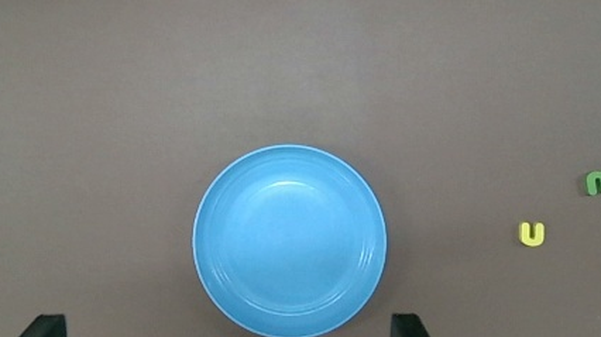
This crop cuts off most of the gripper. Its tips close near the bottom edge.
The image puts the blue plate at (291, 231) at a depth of 57.6 centimetres.
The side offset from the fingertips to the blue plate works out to 3.7 centimetres right.
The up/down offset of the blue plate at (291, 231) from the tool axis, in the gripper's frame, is 9.2 centimetres down.
